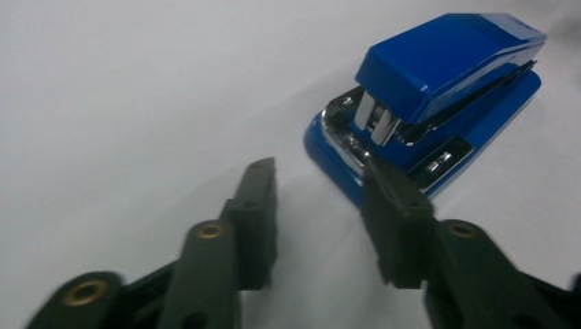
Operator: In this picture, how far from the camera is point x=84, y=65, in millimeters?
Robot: ~150 millimeters
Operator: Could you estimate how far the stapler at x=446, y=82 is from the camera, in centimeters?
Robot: ~8.6 centimeters
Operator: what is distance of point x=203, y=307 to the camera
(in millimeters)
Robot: ~49 millimeters
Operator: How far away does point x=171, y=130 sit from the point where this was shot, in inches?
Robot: ~5.2 inches
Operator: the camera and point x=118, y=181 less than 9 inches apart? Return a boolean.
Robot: true
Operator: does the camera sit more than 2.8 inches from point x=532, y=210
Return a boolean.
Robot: true
